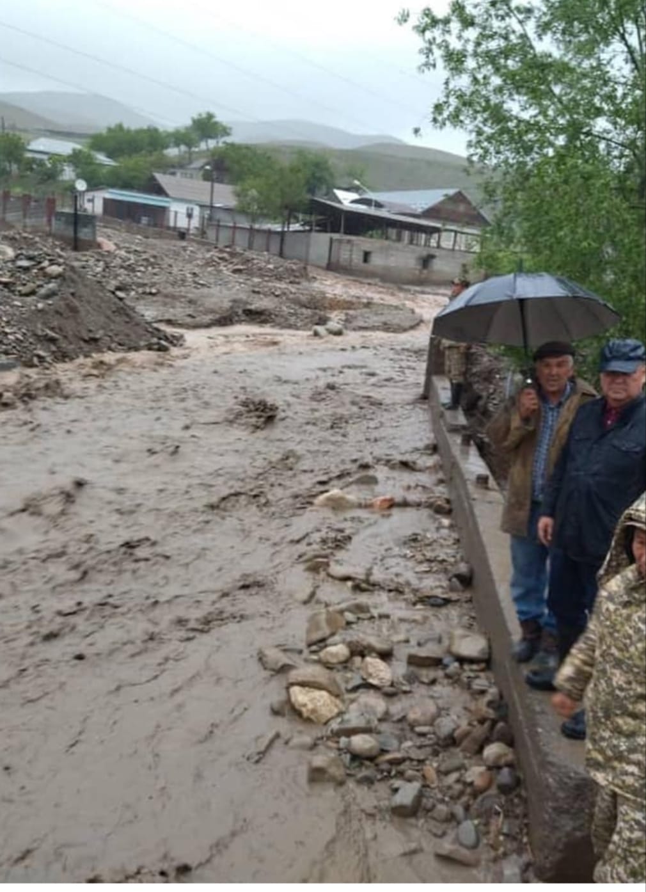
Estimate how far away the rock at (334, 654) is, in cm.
452.7
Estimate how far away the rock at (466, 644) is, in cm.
453.9
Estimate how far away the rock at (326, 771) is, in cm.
357.0
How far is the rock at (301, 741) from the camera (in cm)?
381.6
